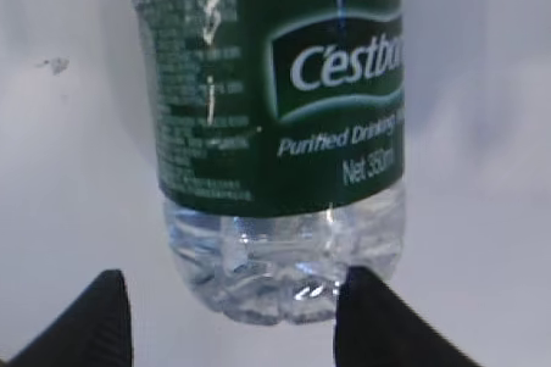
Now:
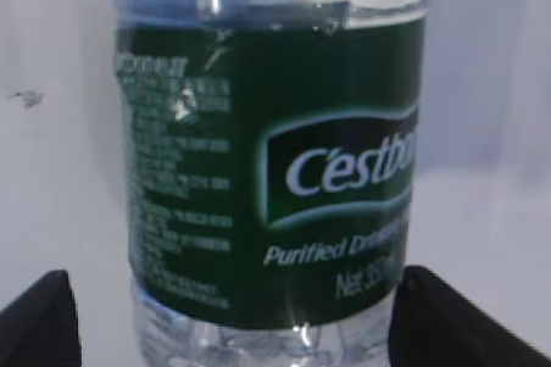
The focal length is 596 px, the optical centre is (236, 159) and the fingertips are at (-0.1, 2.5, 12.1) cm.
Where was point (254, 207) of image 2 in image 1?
[265, 105]
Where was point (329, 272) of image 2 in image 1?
[336, 160]
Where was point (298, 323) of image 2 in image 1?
[312, 209]
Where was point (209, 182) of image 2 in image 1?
[225, 88]
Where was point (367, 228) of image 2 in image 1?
[365, 119]
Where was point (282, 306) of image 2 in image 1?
[297, 193]
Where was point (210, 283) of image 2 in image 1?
[234, 179]
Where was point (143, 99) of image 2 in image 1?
[162, 23]
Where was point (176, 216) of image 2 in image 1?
[199, 124]
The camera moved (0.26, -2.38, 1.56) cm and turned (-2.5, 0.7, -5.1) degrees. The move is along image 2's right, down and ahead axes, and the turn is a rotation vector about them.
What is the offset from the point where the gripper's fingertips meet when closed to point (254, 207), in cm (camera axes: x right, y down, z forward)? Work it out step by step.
In image 1: (265, 105)
Lens distortion: small
Corrected for the turn = (265, 105) rotated by (2.5, -0.7, 5.1) degrees = (264, 81)
Parallax in y = 81 - 207 = -126 px
Pixels from centre = 81 - 159 = -78 px
Depth = (focal length * move down - pixels from centre * move ahead) / parallax = (596 * (-2.38) - (-78) * 1.56) / (-126) = (-1418.48 - (-121.68)) / (-126) = -1296.8 / (-126) = 10.3 cm
Right of the camera = (x - centre x) * depth / focal length = (254 - 236) * 10.3 / 596 = 0.3 cm
Down from the camera = (y - centre y) * depth / focal length = (207 - 159) * 10.3 / 596 = 0.8 cm
Offset = (right, down, depth) - fingertips = (0.3, 0.8, 10.3) - (-0.1, 2.5, 12.1) = (0.4, -1.7, -1.8) cm
Would closing now pinch that exact spot? no
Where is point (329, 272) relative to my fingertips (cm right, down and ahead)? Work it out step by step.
In image 1: (336, 160)
Lens distortion: small
Corrected for the turn = (336, 160) rotated by (2.5, -0.7, 5.1) degrees = (329, 143)
Parallax in y = 143 - 272 = -129 px
Pixels from centre = 143 - 159 = -16 px
Depth = (focal length * move down - pixels from centre * move ahead) / parallax = (596 * (-2.38) - (-16) * 1.56) / (-129) = (-1418.48 - (-24.96)) / (-129) = -1393.52 / (-129) = 10.8 cm
Right of the camera = (x - centre x) * depth / focal length = (329 - 236) * 10.8 / 596 = 1.7 cm
Down from the camera = (y - centre y) * depth / focal length = (272 - 159) * 10.8 / 596 = 2.0 cm
Offset = (right, down, depth) - fingertips = (1.7, 2.0, 10.8) - (-0.1, 2.5, 12.1) = (1.8, -0.5, -1.3) cm
Would closing now pinch that exact spot? yes
